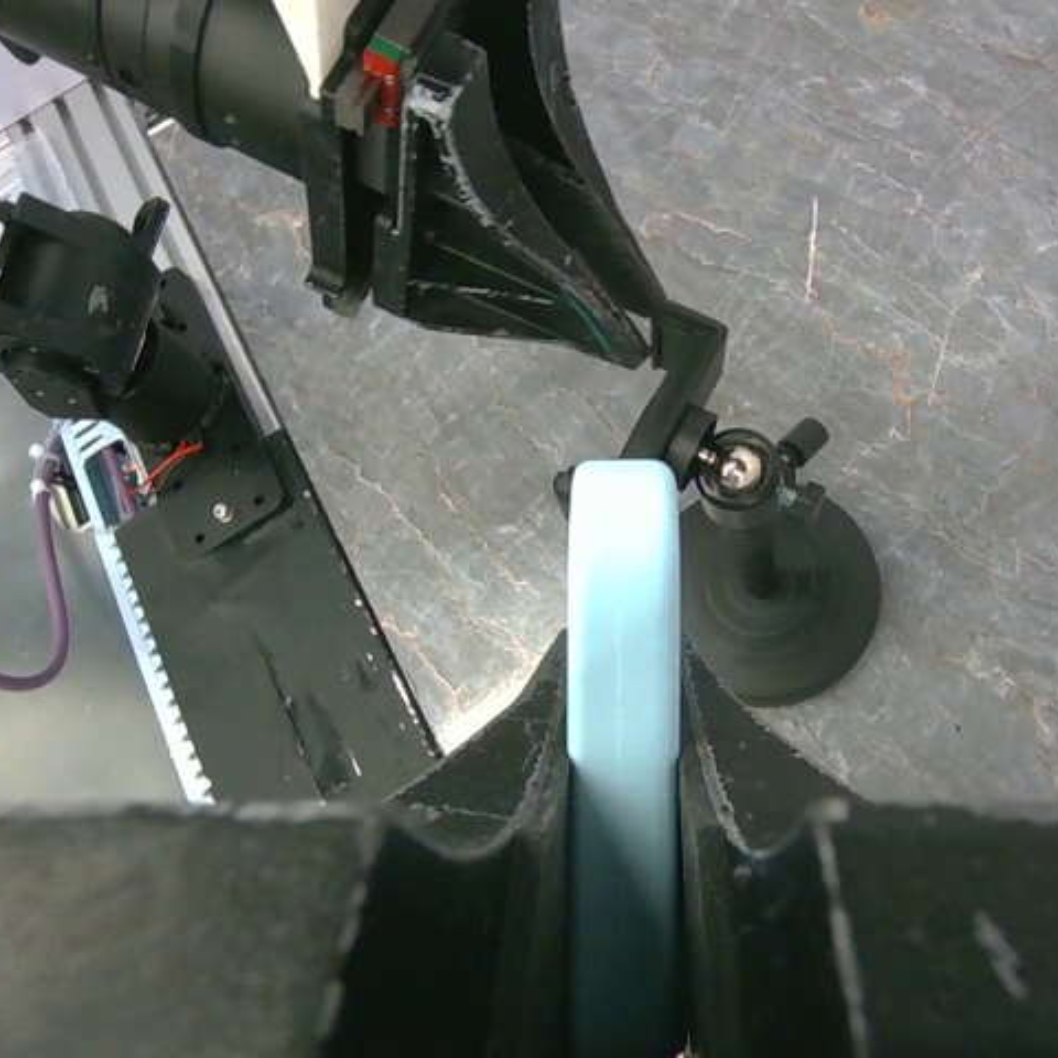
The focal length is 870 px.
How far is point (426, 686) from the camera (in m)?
0.45
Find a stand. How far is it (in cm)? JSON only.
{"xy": [774, 596], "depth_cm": 42.1}
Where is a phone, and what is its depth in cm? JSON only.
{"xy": [620, 552], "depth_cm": 9.6}
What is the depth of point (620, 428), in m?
0.47
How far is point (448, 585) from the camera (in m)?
0.46
